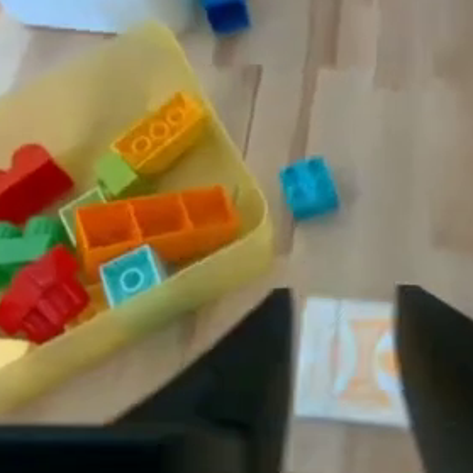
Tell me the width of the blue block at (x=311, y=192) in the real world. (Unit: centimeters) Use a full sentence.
Side to side, the width of the blue block at (x=311, y=192) is about 3.2 centimeters.
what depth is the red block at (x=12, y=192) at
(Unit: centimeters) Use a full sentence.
Along the camera's viewing axis, the red block at (x=12, y=192) is 37.9 centimeters out.
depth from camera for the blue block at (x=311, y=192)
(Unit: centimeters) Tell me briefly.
The blue block at (x=311, y=192) sits 35.7 centimeters from the camera.
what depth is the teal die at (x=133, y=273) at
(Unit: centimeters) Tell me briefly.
The teal die at (x=133, y=273) sits 32.5 centimeters from the camera.
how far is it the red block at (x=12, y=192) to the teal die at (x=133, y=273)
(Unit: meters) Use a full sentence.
Taking depth into account, the red block at (x=12, y=192) and the teal die at (x=133, y=273) are 0.124 meters apart.
